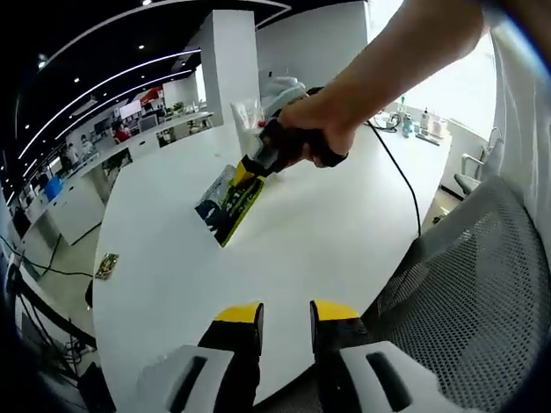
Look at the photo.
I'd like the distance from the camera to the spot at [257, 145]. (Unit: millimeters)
Roughly 251 millimeters from the viewpoint.
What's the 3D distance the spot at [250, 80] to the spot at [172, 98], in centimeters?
Looks like 350.9 centimeters.
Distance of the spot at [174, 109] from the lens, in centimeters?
It's about 371.0 centimeters away.
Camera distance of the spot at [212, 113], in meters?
Roughly 2.053 meters.
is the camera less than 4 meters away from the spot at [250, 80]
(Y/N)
Y
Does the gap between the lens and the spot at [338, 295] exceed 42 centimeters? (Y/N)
N
